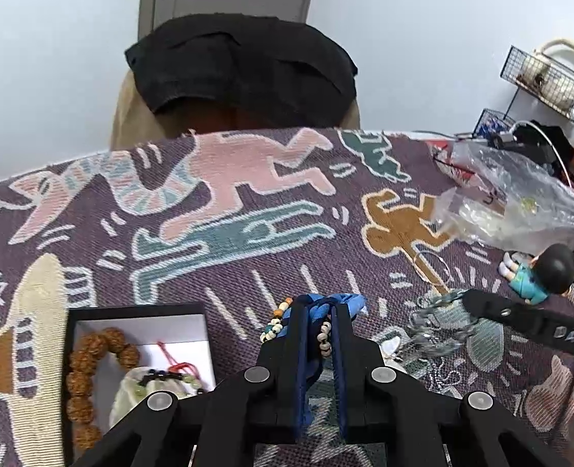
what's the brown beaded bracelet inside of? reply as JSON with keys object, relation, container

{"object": "brown beaded bracelet", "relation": "in", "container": "open box with white interior"}

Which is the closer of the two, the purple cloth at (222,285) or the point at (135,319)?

the point at (135,319)

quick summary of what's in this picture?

A wrist-camera view of a table covered with a patterned cloth, with a box of bracelets, a bundle of beads and blue material by the gripper, clear plastic bags on the right and a chair with a black garment behind.

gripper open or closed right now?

Looks nearly closed, with a small gap between the fingers

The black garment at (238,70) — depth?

21.3 inches

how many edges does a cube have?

12

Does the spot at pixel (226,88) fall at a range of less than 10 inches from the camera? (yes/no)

no

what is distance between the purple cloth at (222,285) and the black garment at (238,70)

17.4 inches

